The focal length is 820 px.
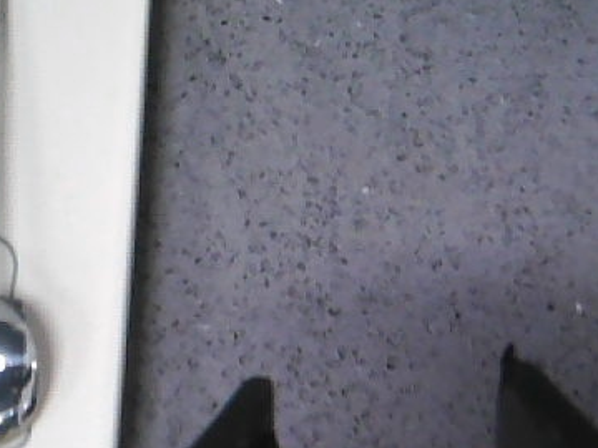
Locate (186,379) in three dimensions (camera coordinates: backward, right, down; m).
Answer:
(-0.262, -0.035, 0.049)

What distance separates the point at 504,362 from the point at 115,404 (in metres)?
0.12

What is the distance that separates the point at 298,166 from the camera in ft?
0.93

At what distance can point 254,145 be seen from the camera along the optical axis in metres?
0.29

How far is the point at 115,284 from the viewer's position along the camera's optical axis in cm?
26.8

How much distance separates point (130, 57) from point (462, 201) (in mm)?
129

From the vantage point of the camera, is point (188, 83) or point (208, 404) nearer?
point (208, 404)

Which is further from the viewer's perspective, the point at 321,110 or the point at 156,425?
the point at 321,110

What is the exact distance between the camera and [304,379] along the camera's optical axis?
0.26 m

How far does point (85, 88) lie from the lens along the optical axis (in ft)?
0.98

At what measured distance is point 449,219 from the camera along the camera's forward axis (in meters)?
0.27

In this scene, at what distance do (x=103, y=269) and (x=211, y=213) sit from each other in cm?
3.9

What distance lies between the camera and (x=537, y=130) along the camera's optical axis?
28.2cm

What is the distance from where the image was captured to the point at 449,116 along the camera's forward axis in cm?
28.6

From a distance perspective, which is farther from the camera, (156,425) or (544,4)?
(544,4)

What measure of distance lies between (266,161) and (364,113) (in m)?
0.04

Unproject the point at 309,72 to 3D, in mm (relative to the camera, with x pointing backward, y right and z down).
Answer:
(-296, 4, -55)

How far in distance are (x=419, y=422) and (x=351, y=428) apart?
21 millimetres

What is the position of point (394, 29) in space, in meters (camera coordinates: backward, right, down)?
(-0.300, 0.035, -0.072)

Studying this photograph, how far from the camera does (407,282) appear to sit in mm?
266

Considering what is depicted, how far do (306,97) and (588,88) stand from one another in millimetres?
101
